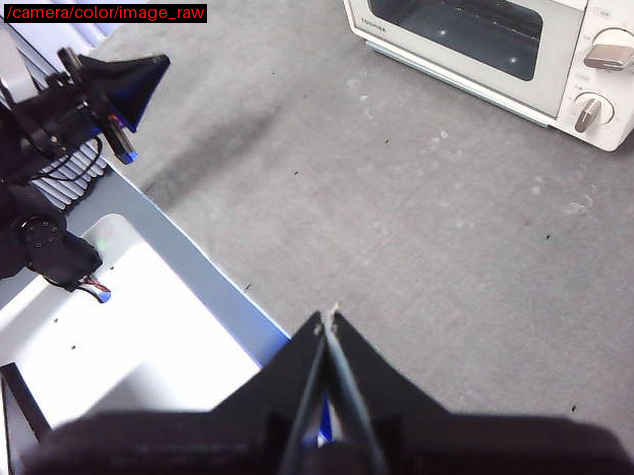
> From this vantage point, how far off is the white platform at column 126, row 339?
21.5 in.
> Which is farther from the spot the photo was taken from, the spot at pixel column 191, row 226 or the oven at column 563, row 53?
The spot at pixel column 191, row 226 lies farther out.
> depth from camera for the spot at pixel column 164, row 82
About 28.4 in from the camera.
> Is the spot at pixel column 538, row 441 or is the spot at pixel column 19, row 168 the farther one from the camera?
The spot at pixel column 19, row 168 sits farther back.
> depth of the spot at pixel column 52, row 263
Somewhere near 20.7 in.
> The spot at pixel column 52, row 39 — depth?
The camera is 52.7 in from the spot at pixel column 52, row 39.
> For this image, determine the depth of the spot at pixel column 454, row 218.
Depth: 19.8 in.
